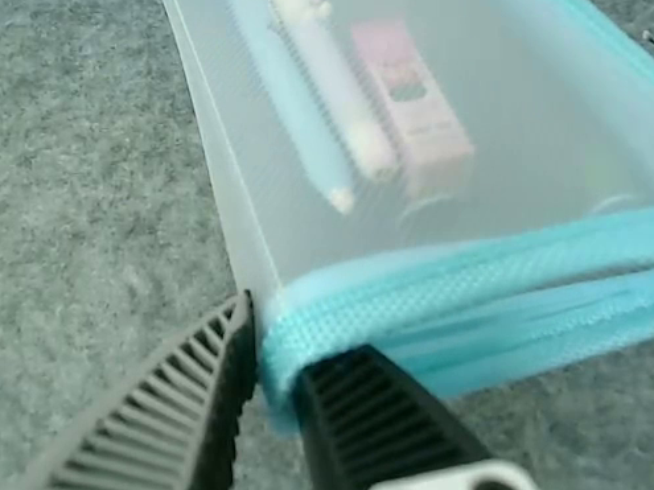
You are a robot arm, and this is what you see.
camera to point (492, 472) distance pls
76 millimetres
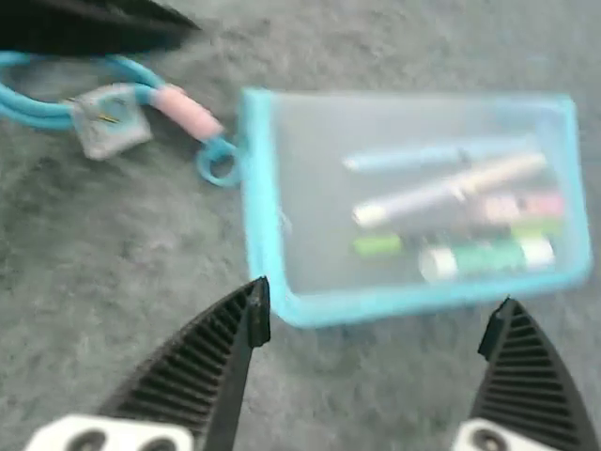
camera to point (30, 432) distance pls
187 millimetres
